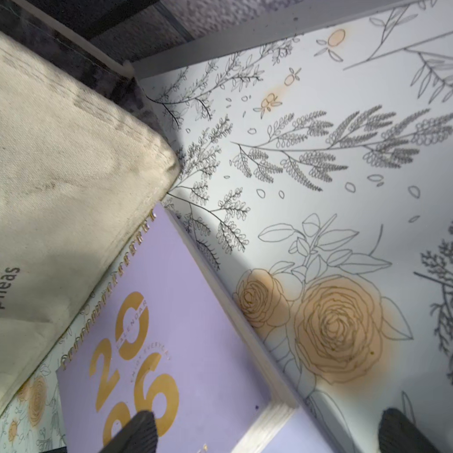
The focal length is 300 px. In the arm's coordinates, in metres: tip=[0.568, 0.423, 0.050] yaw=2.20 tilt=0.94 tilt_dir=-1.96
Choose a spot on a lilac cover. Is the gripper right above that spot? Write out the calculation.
Lilac cover: at (223, 390)
Spot straight below the gripper: (306, 413)
Error right in the picture ≈ -0.032 m
Error up in the picture ≈ 0.007 m
Picture right, in the arm's axes = (cos(yaw), sin(yaw)) = (cos(2.20), sin(2.20)) = (-0.589, 0.808)
Picture up, in the arm's axes = (-sin(yaw), cos(yaw)) = (-0.808, -0.589)
Move = error right × picture right + error up × picture up = -0.032 × (-0.589, 0.808) + 0.007 × (-0.808, -0.589) = (0.013, -0.030) m
New position = tip + move = (0.568, 0.423) + (0.013, -0.030) = (0.581, 0.393) m
Distance to move = √(0.013² + (-0.030)²) = 0.033 m
Lined up (within 0.02 m)? 0.033 ≥ 0.02, so no
